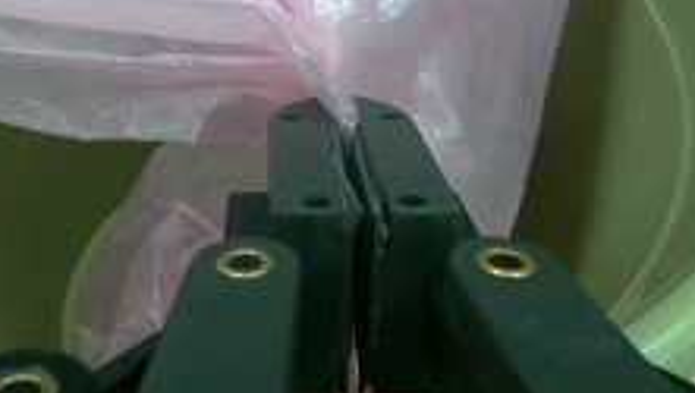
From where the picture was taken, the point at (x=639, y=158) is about 17.1 cm away.
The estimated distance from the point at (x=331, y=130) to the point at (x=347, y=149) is 0.4 cm.
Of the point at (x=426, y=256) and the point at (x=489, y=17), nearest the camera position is the point at (x=426, y=256).
